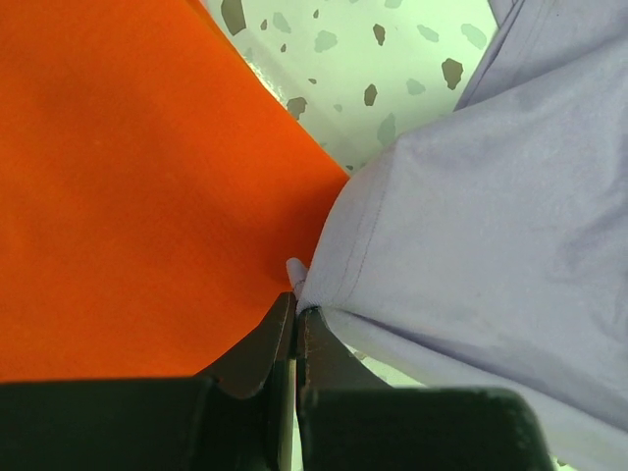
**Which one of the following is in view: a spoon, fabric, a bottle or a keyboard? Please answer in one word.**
Fabric

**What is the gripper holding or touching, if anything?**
A pale grey-lavender cloth

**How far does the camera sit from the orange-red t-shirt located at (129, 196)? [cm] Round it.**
17

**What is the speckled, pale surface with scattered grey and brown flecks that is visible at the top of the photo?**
A terrazzo-patterned surface

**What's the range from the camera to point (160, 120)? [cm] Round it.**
17

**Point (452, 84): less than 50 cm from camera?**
yep

